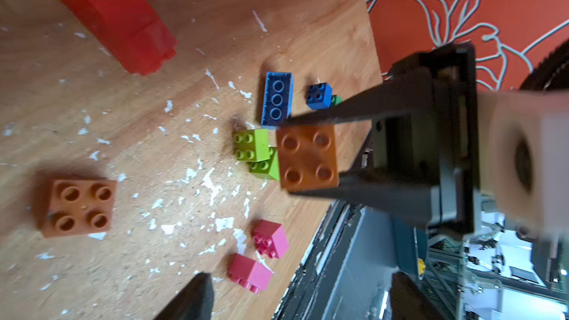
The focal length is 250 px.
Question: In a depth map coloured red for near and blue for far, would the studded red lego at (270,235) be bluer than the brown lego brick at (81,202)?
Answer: Yes.

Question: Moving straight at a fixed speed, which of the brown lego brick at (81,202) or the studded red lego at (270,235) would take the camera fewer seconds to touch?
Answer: The brown lego brick.

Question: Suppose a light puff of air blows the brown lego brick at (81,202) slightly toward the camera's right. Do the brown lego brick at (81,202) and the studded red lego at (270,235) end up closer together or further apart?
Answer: Closer together.

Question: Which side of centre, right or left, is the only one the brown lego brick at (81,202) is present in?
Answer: Left.

